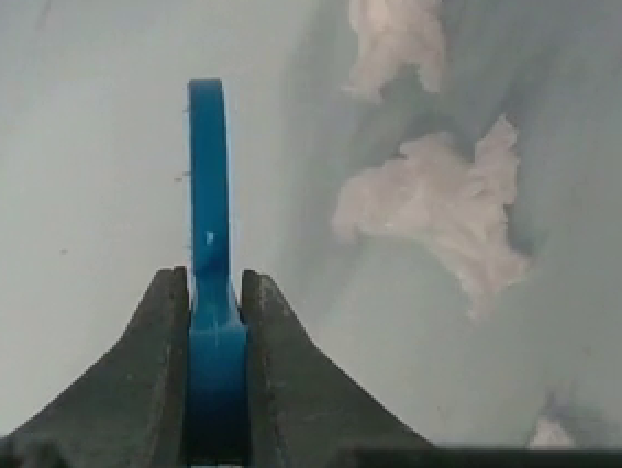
Query: Depth check: which is nearer the camera, the point at (282, 5) or the point at (590, 212)?
Result: point at (590, 212)
Query: Now find how far the point at (18, 45) is from the point at (434, 203). Use mm. Just the number.
Result: 231
Query: how far the point at (590, 212) from the point at (291, 260)
Use mm. Just the number.
Result: 112
Query: In terms of distance to the camera, which is greater: the point at (9, 260) or the point at (291, 260)?
Result: point at (9, 260)
Query: Which is nearer to the camera, would you say: the point at (434, 203) or the point at (18, 45)?
Result: point at (434, 203)
